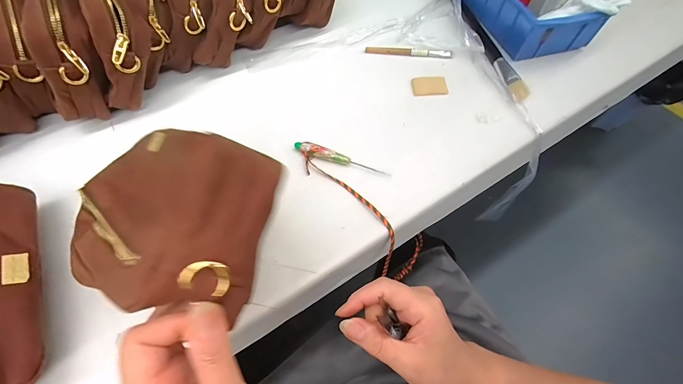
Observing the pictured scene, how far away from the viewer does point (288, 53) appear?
1.534 feet

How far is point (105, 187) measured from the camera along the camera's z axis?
231mm

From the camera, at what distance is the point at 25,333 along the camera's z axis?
23.5 centimetres

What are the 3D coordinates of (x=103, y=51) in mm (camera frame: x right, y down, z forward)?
(-249, -148, 322)

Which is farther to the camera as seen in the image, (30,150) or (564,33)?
(564,33)

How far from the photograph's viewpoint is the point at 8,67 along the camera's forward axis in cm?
32.2

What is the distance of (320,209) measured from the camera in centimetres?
33.3

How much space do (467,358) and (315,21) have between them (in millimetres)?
481

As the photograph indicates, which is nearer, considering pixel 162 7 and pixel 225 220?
pixel 225 220

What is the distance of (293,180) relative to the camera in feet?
1.149

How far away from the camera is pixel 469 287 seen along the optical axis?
50.3 centimetres

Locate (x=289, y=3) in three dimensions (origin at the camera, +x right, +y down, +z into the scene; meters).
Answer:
(-0.073, -0.265, 0.431)

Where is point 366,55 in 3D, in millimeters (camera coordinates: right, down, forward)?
(37, -207, 466)

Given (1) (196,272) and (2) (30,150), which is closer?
(1) (196,272)

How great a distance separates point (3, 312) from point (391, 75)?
47.1 cm

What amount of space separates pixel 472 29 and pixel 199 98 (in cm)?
42.8

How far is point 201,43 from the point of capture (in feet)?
1.311

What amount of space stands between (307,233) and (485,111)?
0.280 meters

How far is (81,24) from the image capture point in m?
0.317

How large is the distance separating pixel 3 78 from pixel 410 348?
1.573 ft

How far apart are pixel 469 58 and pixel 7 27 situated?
55.2 centimetres

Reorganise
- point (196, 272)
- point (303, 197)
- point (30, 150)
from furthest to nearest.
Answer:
point (30, 150)
point (303, 197)
point (196, 272)

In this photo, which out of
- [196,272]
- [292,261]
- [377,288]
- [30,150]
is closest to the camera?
[196,272]
